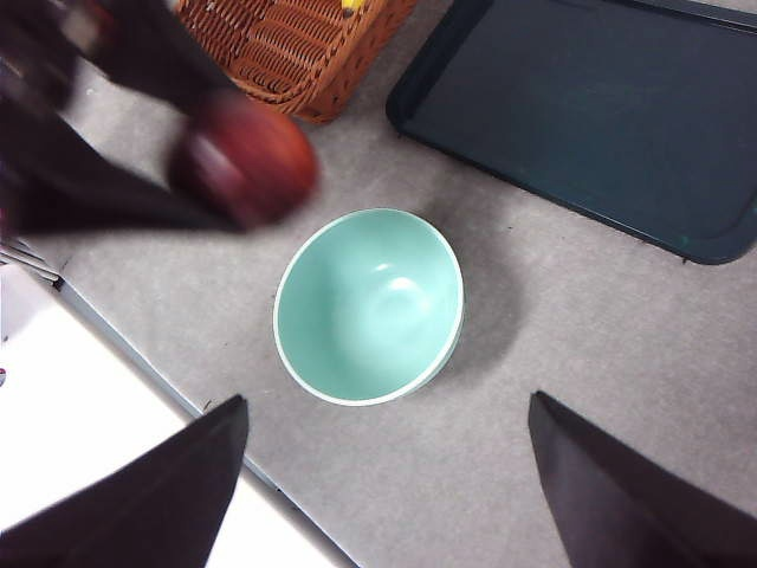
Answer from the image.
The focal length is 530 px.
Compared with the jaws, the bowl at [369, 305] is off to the left.
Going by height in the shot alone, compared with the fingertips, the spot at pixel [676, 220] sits higher.
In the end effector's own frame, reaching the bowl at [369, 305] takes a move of 0.5 inches left, 3.0 inches down and 9.2 inches forward.
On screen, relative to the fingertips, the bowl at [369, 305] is higher.
